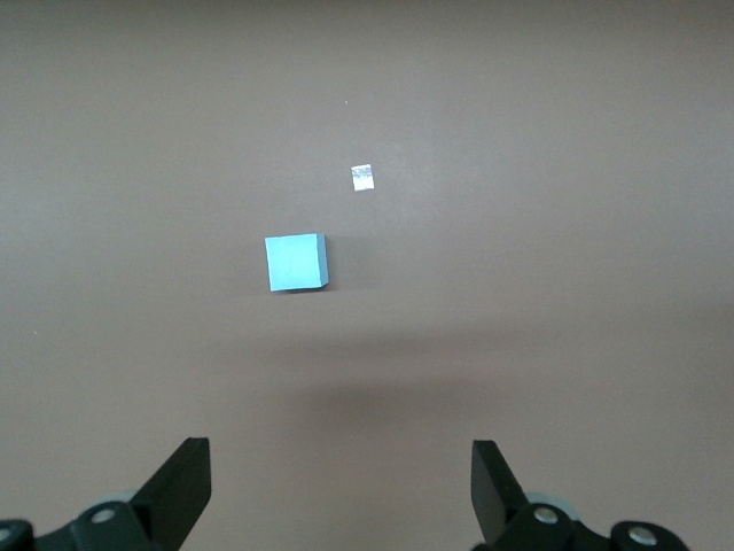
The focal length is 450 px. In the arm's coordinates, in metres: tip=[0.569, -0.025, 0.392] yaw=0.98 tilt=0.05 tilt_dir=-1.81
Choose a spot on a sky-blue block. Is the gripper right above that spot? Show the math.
Sky-blue block: at (296, 257)
Spot straight below the gripper: (377, 296)
Offset right in the image: about -0.088 m
Offset up in the image: about 0.054 m
Image right, in the arm's axes = (cos(yaw), sin(yaw)) = (cos(0.98), sin(0.98)) = (0.557, 0.830)
Image up, in the arm's axes = (-sin(yaw), cos(yaw)) = (-0.830, 0.557)
Move = offset right * image right + offset up * image up = -0.088 * (0.557, 0.830) + 0.054 * (-0.830, 0.557) = (-0.094, -0.043) m
New position = tip + move = (0.569, -0.025) + (-0.094, -0.043) = (0.475, -0.068) m
Distance to move = sqrt((-0.094)^2 + (-0.043)^2) = 0.103 m
Lined up (within 0.02 m)? 0.103 >= 0.02, so no
